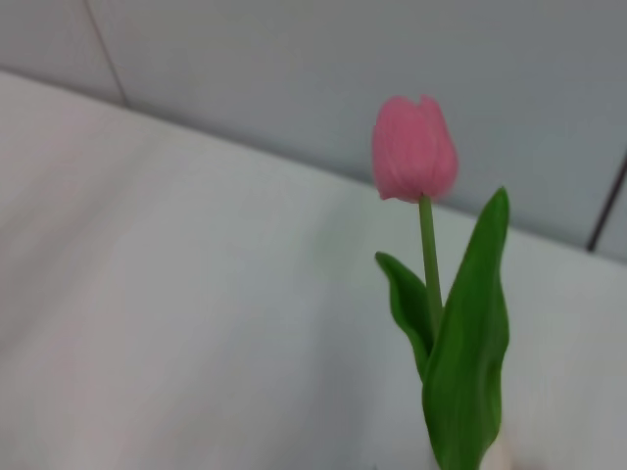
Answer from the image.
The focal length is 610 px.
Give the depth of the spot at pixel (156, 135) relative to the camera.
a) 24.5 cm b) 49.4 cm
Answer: b) 49.4 cm
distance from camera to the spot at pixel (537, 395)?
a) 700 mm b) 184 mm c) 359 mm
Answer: c) 359 mm
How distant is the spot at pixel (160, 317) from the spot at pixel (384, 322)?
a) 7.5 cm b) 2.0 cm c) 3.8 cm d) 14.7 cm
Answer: d) 14.7 cm
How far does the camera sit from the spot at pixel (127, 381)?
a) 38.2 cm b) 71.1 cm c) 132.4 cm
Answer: a) 38.2 cm
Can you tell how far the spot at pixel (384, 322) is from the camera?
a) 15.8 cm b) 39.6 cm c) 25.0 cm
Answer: b) 39.6 cm
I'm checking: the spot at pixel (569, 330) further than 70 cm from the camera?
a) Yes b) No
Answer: b) No
